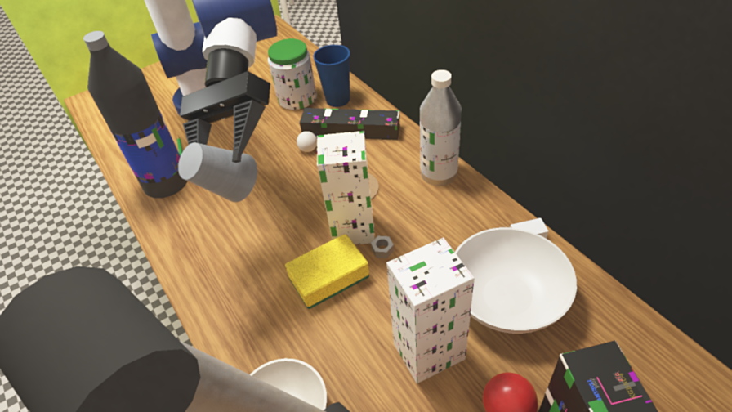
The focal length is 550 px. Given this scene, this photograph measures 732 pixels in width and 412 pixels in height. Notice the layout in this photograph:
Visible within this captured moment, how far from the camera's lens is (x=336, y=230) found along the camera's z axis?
88.2cm

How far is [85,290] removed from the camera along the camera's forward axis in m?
0.26

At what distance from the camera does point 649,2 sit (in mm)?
782

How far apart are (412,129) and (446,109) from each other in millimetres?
230

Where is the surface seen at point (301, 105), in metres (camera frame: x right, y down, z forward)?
(-0.138, -0.213, 1.161)

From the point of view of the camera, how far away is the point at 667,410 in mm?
690

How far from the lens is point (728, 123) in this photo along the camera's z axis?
770mm

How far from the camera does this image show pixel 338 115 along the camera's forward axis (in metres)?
1.09

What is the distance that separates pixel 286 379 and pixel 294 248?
23.7 centimetres

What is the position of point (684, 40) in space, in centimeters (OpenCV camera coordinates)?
(44.6, -23.2, 76.6)

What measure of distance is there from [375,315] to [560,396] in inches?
11.63

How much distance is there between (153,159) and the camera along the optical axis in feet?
3.14

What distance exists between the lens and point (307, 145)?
1.05m

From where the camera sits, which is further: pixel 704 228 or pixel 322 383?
pixel 704 228

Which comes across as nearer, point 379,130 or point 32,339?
point 32,339

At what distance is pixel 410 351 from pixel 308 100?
643mm

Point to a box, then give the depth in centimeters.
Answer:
(351,122), 106.9 centimeters

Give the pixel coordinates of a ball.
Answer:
[306, 141]

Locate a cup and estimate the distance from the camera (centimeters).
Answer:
(218, 171), 68.7 centimeters

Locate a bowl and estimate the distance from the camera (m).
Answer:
[517, 279], 0.834 m

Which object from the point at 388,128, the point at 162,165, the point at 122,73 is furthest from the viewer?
the point at 388,128
